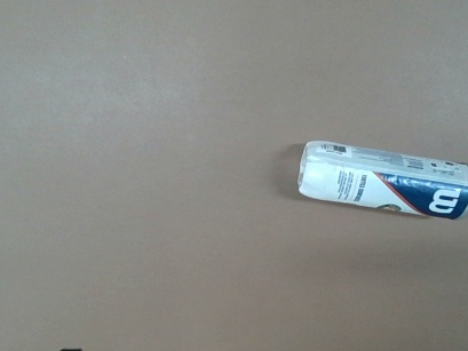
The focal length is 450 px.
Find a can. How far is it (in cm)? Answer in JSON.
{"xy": [342, 173], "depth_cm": 54.3}
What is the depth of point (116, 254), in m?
0.642
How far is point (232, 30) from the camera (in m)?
0.584
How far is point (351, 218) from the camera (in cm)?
62.6
